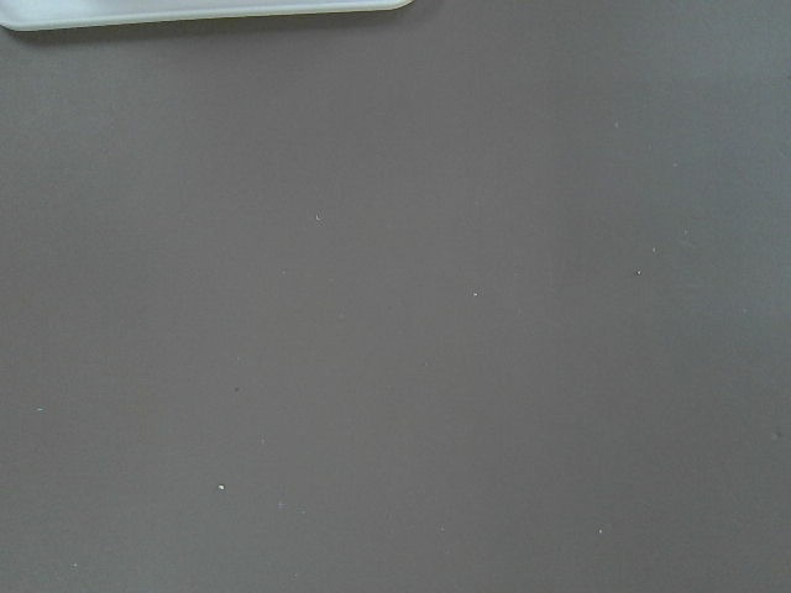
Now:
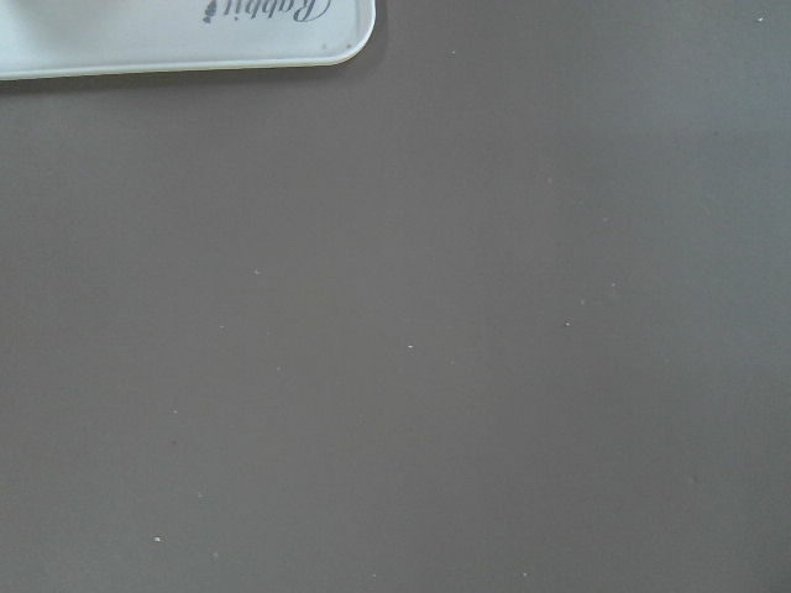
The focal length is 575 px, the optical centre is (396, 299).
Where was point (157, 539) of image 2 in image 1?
[221, 487]
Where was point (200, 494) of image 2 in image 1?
[263, 443]
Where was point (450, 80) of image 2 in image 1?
[512, 23]
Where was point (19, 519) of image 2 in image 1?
[82, 467]
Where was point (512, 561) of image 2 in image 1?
[583, 515]
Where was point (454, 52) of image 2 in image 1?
out of view
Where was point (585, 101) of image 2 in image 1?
[652, 42]
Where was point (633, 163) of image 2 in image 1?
[704, 105]
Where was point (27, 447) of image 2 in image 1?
[91, 395]
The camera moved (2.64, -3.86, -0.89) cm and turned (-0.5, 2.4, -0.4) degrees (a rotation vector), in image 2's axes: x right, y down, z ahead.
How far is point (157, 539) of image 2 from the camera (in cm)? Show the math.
Match in image 1: (221, 487)
Lens distortion: small
With the camera's turn undone = (221, 487) rotated by (0.5, -2.4, 0.4) degrees = (194, 483)
Parallax in y = 483 - 539 = -56 px
Pixels from centre = 483 - 299 = 184 px
Depth = (focal length * move down - pixels from centre * move ahead) / parallax = (575 * (-3.86) - 184 * (-0.89)) / (-56) = (-2219.5 - (-163.76)) / (-56) = -2055.74 / (-56) = 36.7 cm
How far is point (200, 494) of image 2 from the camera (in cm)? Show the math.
Match in image 1: (263, 443)
Lens distortion: small
With the camera's turn undone = (263, 443) rotated by (0.5, -2.4, 0.4) degrees = (237, 438)
Parallax in y = 438 - 494 = -56 px
Pixels from centre = 438 - 299 = 139 px
Depth = (focal length * move down - pixels from centre * move ahead) / parallax = (575 * (-3.86) - 139 * (-0.89)) / (-56) = (-2219.5 - (-123.71)) / (-56) = -2095.79 / (-56) = 37.4 cm
